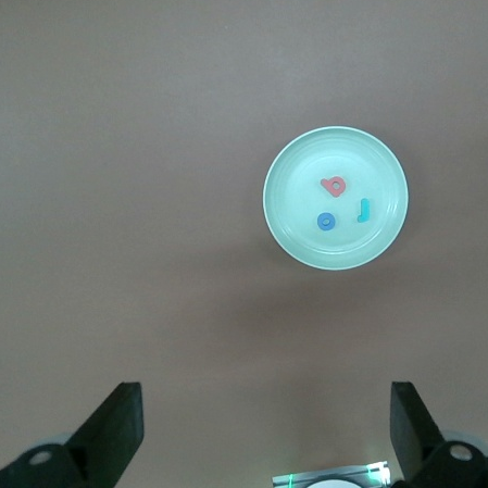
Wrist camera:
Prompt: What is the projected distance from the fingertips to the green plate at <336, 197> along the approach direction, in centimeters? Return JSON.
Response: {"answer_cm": 43.8}

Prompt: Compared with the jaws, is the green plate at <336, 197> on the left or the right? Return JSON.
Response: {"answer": "right"}

